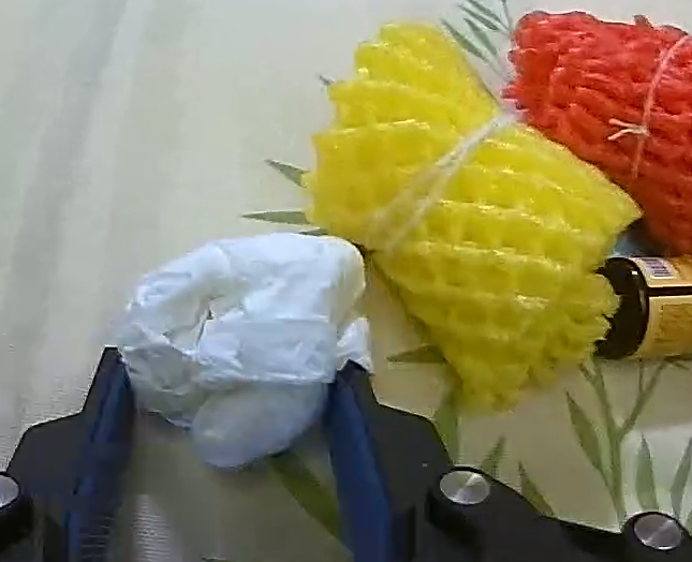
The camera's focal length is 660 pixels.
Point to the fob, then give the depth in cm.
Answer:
This photo doesn't show any fob.
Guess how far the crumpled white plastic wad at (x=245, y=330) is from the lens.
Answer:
Estimated at 10.4 cm.
